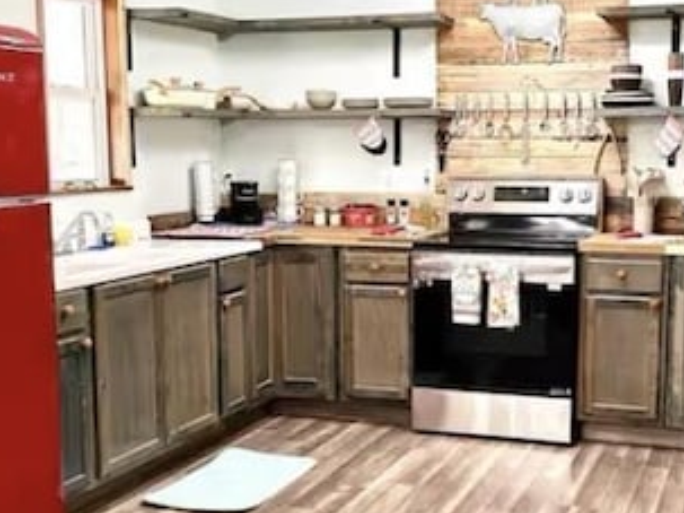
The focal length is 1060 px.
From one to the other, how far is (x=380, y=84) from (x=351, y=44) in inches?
10.6

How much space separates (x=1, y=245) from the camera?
10.5ft

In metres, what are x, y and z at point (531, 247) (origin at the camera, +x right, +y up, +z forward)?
(0.84, 0.04, 4.64)

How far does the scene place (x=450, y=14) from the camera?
5376 millimetres

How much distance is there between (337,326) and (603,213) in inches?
55.2

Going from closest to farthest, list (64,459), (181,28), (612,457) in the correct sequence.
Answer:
1. (64,459)
2. (612,457)
3. (181,28)

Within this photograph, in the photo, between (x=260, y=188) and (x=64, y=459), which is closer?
(x=64, y=459)

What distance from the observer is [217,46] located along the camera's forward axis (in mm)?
5819

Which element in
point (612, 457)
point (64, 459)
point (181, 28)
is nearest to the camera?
point (64, 459)

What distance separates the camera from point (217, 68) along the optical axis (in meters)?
5.82

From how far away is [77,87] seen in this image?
485 cm

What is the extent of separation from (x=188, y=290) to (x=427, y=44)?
194cm

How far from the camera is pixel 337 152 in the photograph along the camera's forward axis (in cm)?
564

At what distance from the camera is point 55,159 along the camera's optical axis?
471 cm

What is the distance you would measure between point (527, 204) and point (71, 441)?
2484mm

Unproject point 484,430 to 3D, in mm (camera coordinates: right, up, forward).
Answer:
(650, -794, 4777)

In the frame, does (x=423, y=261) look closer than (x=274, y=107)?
Yes

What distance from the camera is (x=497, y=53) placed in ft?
17.4

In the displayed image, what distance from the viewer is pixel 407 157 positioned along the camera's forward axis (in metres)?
5.51

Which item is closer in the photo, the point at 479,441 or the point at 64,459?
the point at 64,459

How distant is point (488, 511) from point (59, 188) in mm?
2251

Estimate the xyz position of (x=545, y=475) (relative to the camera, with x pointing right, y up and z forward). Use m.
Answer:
(0.83, -0.90, 4.25)

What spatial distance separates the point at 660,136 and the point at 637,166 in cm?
18
